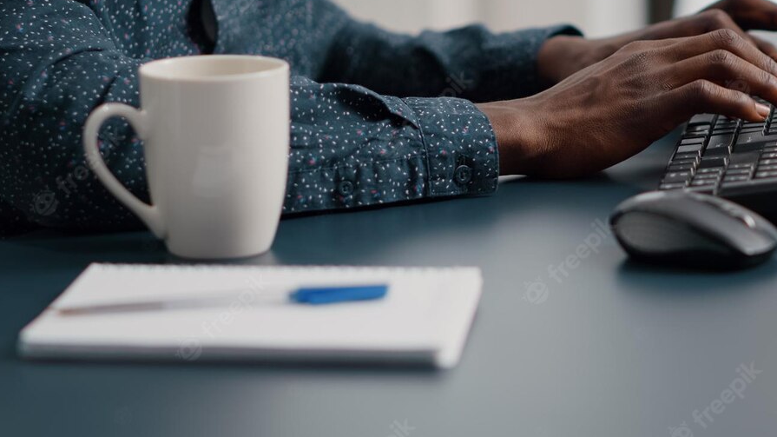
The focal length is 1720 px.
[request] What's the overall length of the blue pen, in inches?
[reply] 6.2
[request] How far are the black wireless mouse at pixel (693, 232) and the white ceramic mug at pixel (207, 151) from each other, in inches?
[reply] 9.9
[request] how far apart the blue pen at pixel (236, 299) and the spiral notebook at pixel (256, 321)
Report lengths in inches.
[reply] 0.9
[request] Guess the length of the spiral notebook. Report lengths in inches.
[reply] 8.4
